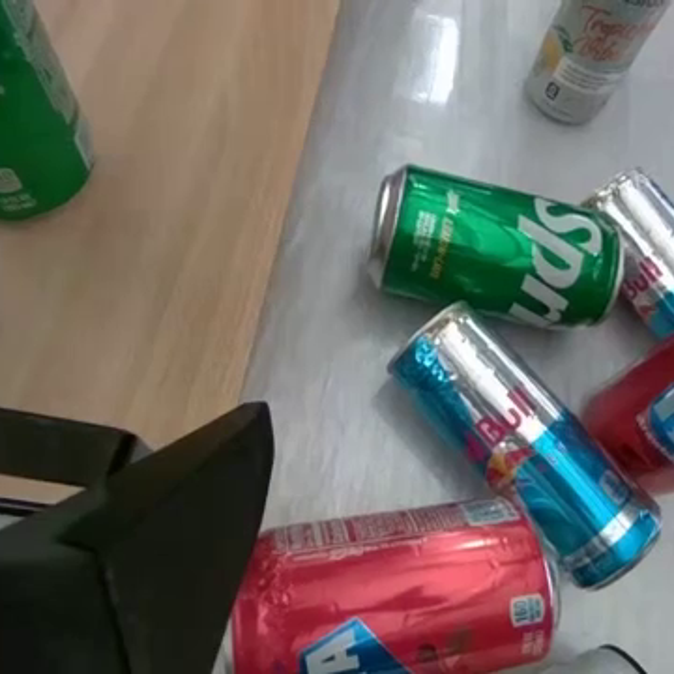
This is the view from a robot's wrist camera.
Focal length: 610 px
Which half of the photo could be discarded by mistake without losing the blue-and-silver can at (487, 403), right or left? Format: JSON

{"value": "left"}

Assuming x increases rightward, does the blue-and-silver can at (487, 403) have a larger x-coordinate than the image's centre pixel? Format: JSON

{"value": "yes"}

If you index the photo as a matrix with rows counted from the top, does the blue-and-silver can at (487, 403) sit in an earlier row than the green can at (491, 246)? Format: JSON

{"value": "no"}

